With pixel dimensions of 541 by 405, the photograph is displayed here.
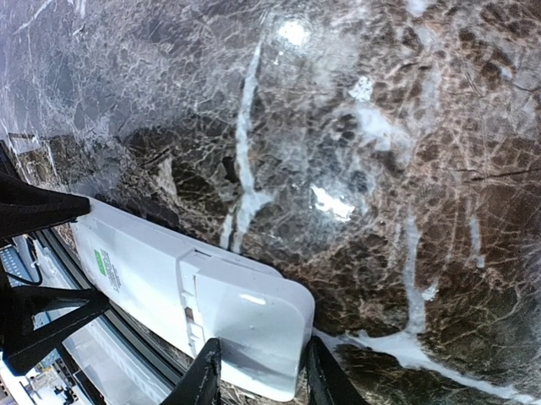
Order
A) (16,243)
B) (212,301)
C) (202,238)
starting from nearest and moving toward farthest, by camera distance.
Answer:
(212,301) < (202,238) < (16,243)

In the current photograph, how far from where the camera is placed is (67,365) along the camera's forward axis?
568mm

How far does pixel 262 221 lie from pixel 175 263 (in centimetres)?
3.3

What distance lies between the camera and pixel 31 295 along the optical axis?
13.8cm

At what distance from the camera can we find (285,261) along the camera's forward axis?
3.51 inches

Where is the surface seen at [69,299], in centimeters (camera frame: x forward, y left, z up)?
(14.9, 12.2, -6.1)

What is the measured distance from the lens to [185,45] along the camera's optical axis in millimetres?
85

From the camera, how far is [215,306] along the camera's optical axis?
0.284 feet

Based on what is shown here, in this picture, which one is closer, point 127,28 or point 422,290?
point 422,290

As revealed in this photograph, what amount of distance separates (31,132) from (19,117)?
0.194ft

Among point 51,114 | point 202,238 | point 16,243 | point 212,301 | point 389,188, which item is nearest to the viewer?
point 389,188

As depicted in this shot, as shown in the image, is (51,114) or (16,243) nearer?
(51,114)

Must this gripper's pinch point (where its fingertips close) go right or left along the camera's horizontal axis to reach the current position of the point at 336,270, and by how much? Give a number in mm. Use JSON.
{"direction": "right", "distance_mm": 21}

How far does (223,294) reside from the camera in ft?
0.273

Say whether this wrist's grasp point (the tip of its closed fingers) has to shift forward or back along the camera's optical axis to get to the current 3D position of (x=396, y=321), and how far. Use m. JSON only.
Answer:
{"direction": "back", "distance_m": 0.020}

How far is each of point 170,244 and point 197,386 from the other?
0.053 meters

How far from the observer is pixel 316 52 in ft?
0.211

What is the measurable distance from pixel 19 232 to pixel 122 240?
2.11 inches

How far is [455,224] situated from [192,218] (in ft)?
0.286

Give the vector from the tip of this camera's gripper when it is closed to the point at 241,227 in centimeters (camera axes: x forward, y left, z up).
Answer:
(0.1, 0.7, 4.4)

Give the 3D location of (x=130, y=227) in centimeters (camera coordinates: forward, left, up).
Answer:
(11.2, 5.5, -1.0)

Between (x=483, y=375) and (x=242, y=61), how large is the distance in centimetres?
12.2

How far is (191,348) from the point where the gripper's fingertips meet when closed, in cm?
3.4

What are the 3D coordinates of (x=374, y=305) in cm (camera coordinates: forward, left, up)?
(7.7, -3.2, -3.0)

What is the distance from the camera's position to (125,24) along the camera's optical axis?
0.321ft

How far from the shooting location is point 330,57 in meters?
0.063

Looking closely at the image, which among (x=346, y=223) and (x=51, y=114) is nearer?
(x=346, y=223)
